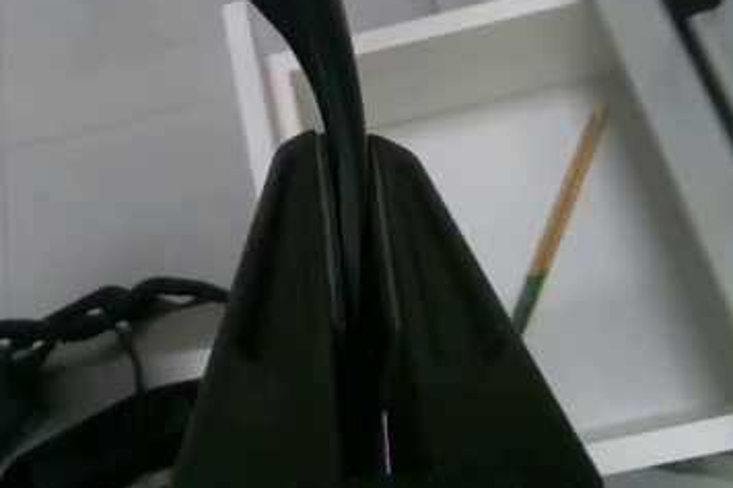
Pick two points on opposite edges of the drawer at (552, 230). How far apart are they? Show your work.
Physical size ~ 32.5 cm
Opposite edges: (459, 10), (653, 465)
Size in the image = sqrt((653 - 459)**2 + (465 - 10)**2) = 495 px
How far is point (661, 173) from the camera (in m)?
0.572
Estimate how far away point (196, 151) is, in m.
1.090
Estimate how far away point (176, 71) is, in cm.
114.7
